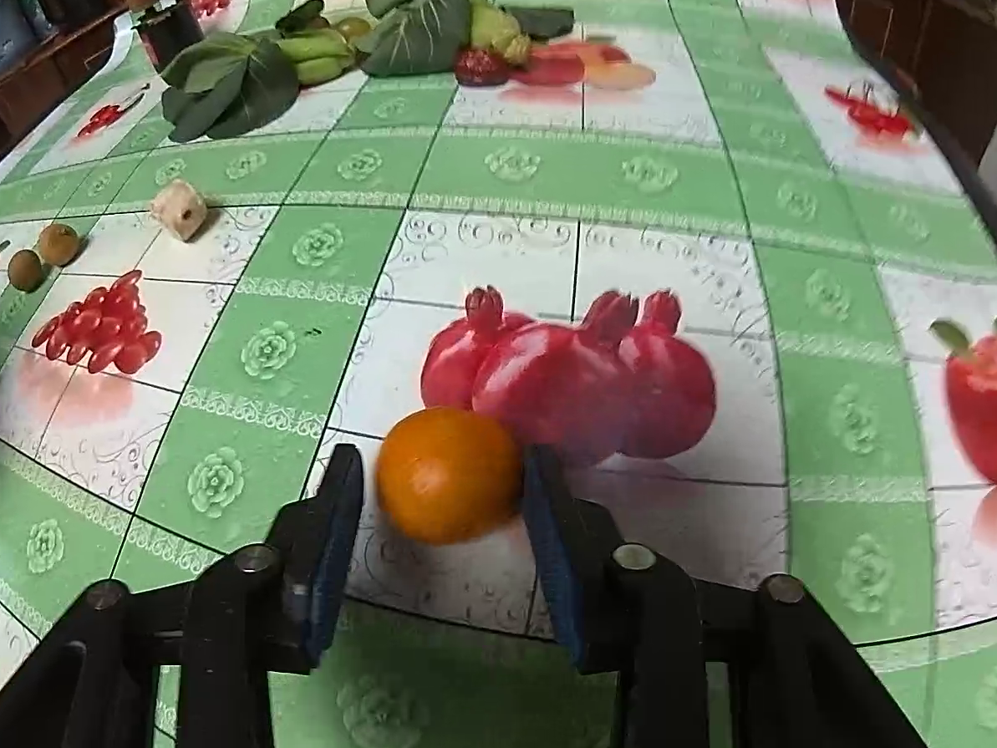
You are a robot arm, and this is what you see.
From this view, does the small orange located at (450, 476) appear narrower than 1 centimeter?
No
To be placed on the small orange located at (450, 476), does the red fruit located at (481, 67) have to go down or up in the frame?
Down
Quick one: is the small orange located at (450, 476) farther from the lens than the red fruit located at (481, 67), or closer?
Closer
